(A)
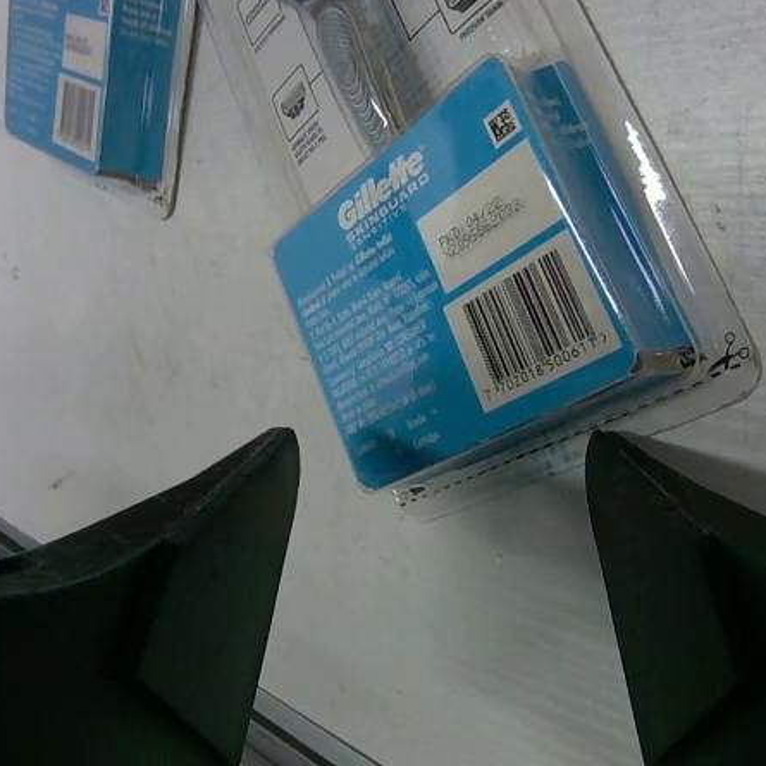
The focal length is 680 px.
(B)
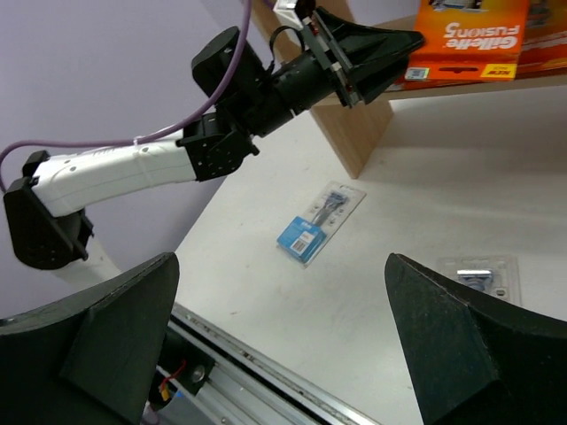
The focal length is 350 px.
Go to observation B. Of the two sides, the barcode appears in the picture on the right.
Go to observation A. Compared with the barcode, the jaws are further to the right in the image.
